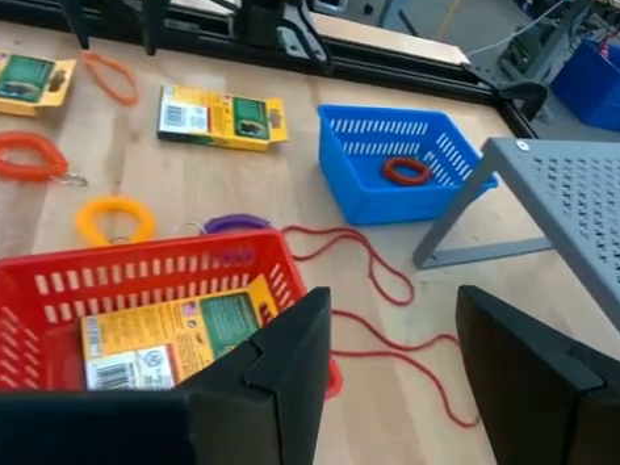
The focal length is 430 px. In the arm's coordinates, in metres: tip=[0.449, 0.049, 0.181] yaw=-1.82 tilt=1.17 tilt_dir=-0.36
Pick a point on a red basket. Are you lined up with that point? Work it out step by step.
Red basket: at (101, 284)
Where the gripper would land if lowered vertically: below the image
Error right in the image ≈ -0.120 m
Error up in the image ≈ 0.084 m
Image right, in the arm's axes = (cos(yaw), sin(yaw)) = (cos(-1.82), sin(-1.82)) = (-0.247, -0.969)
Image up, in the arm's axes = (-sin(yaw), cos(yaw)) = (0.969, -0.247)
Move = error right × image right + error up × image up = -0.120 × (-0.247, -0.969) + 0.084 × (0.969, -0.247) = (0.111, 0.096) m
New position = tip + move = (0.449, 0.049) + (0.111, 0.096) = (0.560, 0.145) m
Distance to move = √(0.111² + 0.096²) = 0.147 m
Lined up (within 0.02 m)? 0.147 ≥ 0.02, so no
